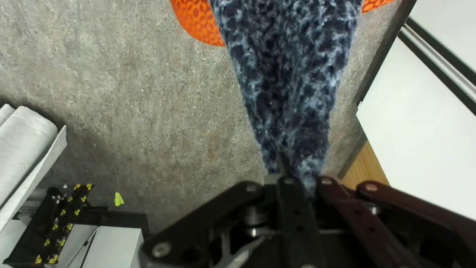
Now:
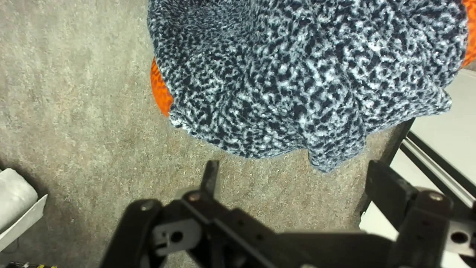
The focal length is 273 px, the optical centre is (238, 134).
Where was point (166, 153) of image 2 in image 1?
[169, 71]
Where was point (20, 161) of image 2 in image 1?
[28, 98]
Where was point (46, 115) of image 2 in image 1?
[39, 48]
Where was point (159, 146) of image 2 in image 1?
[161, 65]
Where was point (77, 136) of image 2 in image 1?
[77, 65]
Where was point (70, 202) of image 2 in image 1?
[88, 129]
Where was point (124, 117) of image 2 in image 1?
[120, 40]
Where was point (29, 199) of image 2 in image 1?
[51, 131]
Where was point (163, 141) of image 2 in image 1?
[164, 59]
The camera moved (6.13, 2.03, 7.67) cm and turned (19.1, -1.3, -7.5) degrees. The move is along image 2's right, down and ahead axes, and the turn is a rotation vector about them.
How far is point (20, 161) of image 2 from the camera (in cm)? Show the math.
Match in image 1: (28, 98)
Lens distortion: small
Without the rotation = (28, 98) rotated by (-19.1, 1.3, 7.5) degrees = (39, 163)
Parallax in x = 39 - 20 = 19 px
Pixels from centre = 39 - 238 = -199 px
Depth = (focal length * move right - pixels from centre * move ahead) / parallax = (273 * 6.13 - (-199) * 7.67) / 19 = (1673.49 - (-1526.33)) / 19 = 3199.82 / 19 = 168.4 cm
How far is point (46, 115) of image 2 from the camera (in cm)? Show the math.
Match in image 1: (39, 48)
Lens distortion: small
Without the rotation = (39, 48) rotated by (-19.1, 1.3, 7.5) degrees = (66, 119)
Parallax in x = 66 - 46 = 20 px
Pixels from centre = 66 - 238 = -172 px
Depth = (focal length * move right - pixels from centre * move ahead) / parallax = (273 * 6.13 - (-172) * 7.67) / 20 = (1673.49 - (-1319.24)) / 20 = 2992.73 / 20 = 149.6 cm
